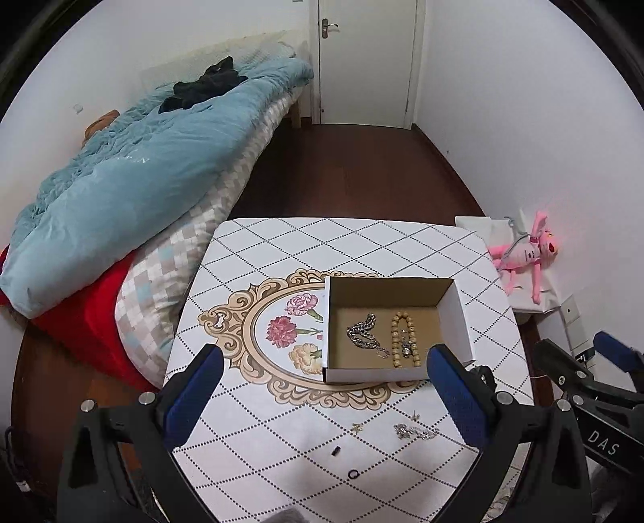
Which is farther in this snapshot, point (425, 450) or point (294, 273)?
point (294, 273)

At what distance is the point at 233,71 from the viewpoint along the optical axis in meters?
1.093

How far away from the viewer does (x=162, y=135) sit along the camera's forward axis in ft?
1.384

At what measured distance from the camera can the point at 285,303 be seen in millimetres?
361

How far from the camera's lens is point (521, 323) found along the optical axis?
691mm

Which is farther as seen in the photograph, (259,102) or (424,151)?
(424,151)

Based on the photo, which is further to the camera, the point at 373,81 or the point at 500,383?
the point at 373,81

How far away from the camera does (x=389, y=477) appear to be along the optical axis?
0.212m

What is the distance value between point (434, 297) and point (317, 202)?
98.4cm

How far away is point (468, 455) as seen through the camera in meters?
0.214

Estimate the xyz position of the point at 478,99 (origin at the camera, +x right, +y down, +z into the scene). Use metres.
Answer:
(0.831, -0.940, 0.884)

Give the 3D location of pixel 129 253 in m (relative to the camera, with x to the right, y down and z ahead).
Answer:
(-0.364, -0.037, 0.355)

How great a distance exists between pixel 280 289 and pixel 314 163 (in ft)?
4.270

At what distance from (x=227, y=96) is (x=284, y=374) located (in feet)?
3.284

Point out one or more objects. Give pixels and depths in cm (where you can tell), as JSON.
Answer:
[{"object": "table", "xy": [282, 250], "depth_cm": 42.6}, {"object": "wooden bead bracelet", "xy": [405, 338]}, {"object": "white door", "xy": [362, 60]}, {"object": "blue quilt", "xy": [133, 177], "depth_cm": 33.3}, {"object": "thin silver chain", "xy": [415, 431]}, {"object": "silver chain bracelet", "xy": [362, 332]}]

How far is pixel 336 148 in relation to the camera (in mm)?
1611

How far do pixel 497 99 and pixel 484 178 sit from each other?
17.21 inches

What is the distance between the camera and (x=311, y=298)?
368mm
